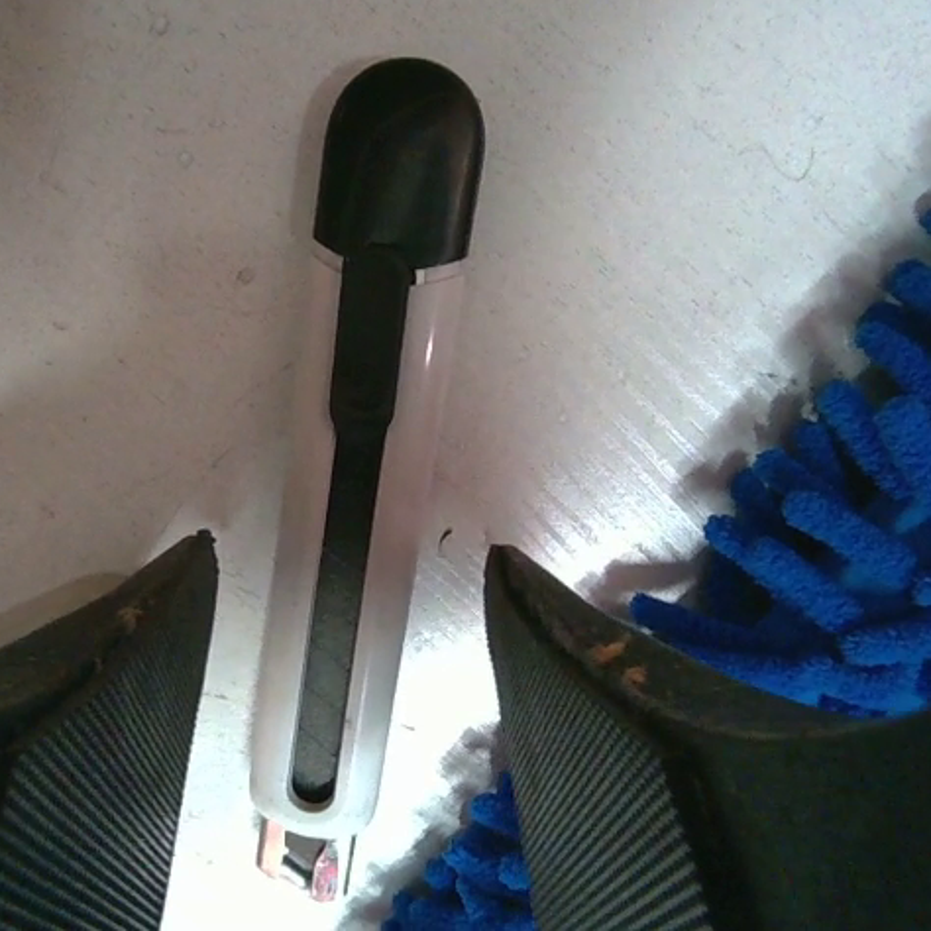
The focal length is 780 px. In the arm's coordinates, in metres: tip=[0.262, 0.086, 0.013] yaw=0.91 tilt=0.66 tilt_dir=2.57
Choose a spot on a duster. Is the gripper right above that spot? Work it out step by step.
Duster: pixel (880, 560)
Spot straight below the gripper: (351, 558)
Offset right in the image ≈ 0.088 m
Offset up in the image ≈ 0.008 m
Image right, in the arm's axes = (cos(yaw), sin(yaw)) = (cos(0.91), sin(0.91)) = (0.614, 0.790)
Image up, in the arm's axes = (-sin(yaw), cos(yaw)) = (-0.790, 0.614)
Move = offset right * image right + offset up * image up = 0.088 * (0.614, 0.790) + 0.008 * (-0.790, 0.614) = (0.048, 0.074) m
Goal = tip + move = (0.262, 0.086) + (0.048, 0.074) = (0.310, 0.160) m
Length of the move = sqrt(0.048^2 + 0.074^2) = 0.088 m
Lined up (within 0.02 m)? 0.088 >= 0.02, so no
